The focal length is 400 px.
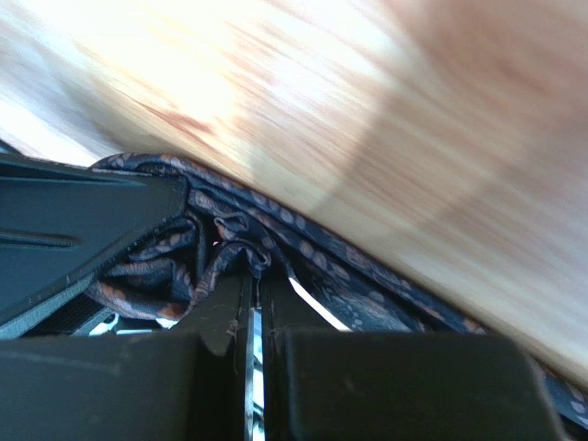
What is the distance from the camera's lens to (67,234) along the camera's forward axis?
113 mm

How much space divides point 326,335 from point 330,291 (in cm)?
8.7

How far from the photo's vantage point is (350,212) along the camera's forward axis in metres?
0.093

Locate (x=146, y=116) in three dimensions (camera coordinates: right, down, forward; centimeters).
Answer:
(-4.2, -2.9, 10.7)

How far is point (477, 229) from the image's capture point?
0.242ft

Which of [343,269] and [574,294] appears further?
[343,269]

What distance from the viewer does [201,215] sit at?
126 mm

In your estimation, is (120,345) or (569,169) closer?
(120,345)

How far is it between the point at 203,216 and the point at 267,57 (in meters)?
0.072

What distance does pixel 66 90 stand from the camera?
123mm

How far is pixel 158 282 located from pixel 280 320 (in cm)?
5.7

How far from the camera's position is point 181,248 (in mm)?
125

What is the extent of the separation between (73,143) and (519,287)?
7.19 inches

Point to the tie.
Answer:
(151, 271)

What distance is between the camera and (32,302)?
0.342 feet

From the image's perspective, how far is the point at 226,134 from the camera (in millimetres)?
92

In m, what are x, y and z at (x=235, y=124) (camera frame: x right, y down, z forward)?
(-0.013, -0.021, 0.086)

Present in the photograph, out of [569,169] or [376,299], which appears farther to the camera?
[376,299]
